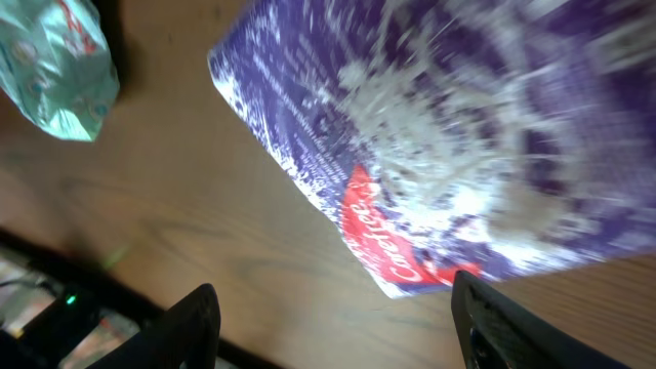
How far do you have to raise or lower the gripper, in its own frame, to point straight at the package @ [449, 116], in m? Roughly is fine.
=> 0.05 meters up
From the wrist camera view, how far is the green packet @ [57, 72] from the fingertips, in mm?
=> 194 millimeters
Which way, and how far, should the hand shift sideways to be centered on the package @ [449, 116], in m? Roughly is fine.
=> 0.03 meters to the right
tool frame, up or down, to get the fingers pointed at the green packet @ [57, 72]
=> up
